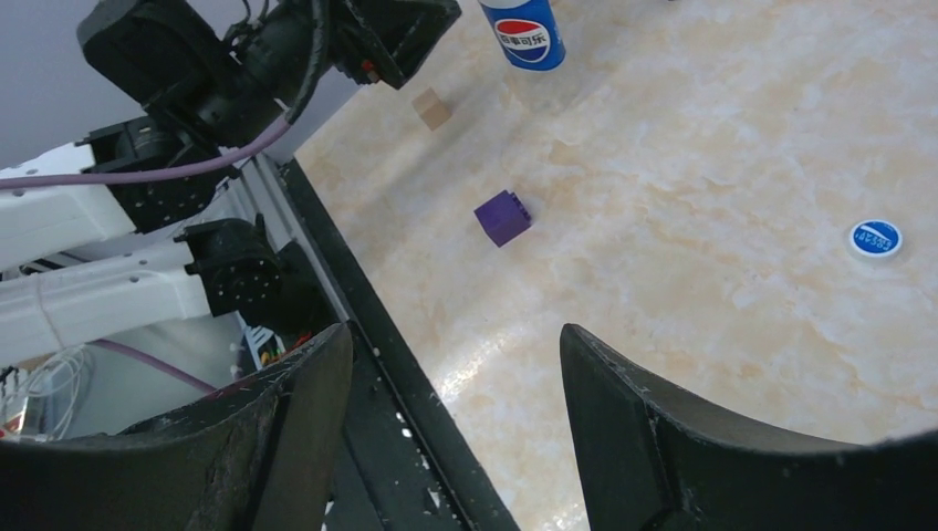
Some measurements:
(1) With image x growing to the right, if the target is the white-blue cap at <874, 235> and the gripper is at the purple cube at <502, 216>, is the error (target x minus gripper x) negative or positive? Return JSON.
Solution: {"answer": "positive"}
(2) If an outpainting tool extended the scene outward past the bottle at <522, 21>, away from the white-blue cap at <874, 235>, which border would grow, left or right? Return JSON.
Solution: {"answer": "left"}
